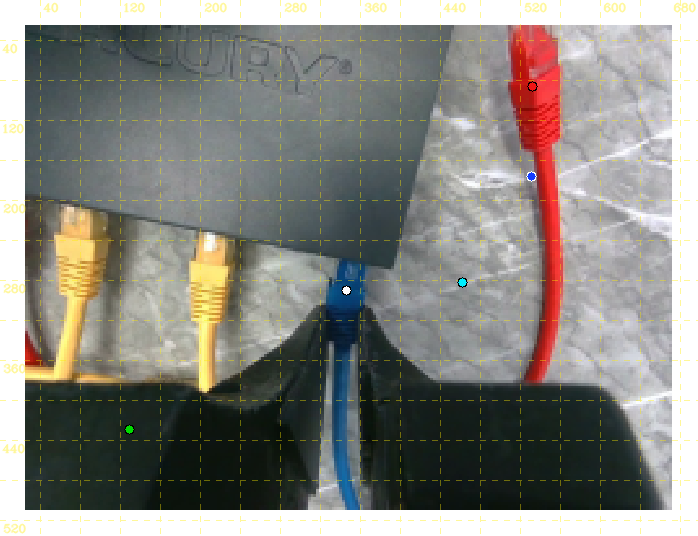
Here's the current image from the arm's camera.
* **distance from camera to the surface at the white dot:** 0.14 m
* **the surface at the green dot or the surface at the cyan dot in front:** the surface at the green dot
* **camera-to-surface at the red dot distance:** 0.11 m
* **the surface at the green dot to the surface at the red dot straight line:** 0.12 m
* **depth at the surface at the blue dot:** 0.14 m
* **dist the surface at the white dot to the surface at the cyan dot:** 0.05 m
